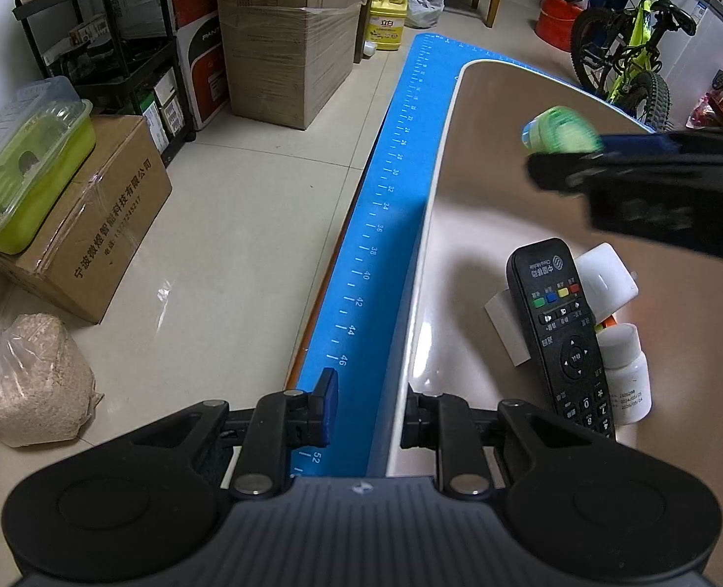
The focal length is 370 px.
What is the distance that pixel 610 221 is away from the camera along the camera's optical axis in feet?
0.367

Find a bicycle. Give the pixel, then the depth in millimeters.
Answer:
(629, 56), 642 millimeters

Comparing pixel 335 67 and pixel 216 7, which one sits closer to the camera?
pixel 216 7

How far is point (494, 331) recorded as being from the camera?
0.768ft

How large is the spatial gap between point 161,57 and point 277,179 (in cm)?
43.3

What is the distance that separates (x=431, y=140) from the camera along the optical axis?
311mm

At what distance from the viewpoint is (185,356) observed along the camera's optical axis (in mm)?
660

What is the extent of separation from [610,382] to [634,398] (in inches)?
0.84

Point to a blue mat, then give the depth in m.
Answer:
[368,263], 0.245 m

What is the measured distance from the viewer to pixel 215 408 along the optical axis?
3.45 inches

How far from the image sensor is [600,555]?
35 mm

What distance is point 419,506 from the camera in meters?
0.053

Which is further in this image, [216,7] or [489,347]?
[216,7]

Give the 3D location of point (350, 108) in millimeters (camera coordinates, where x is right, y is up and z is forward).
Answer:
(-33, 555, 1003)

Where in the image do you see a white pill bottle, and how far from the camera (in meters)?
[627,377], 0.178 meters

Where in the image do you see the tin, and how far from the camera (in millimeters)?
(562,135), 149 millimeters

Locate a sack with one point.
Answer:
(27, 377)

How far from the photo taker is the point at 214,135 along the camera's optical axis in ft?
2.977

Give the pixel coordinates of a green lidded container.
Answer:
(22, 165)

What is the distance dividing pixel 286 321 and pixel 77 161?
0.543 m

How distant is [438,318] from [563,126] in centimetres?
13.9

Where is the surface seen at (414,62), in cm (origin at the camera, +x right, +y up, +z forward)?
(6.3, 27.9, 37.8)

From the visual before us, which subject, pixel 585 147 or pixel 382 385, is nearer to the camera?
pixel 585 147
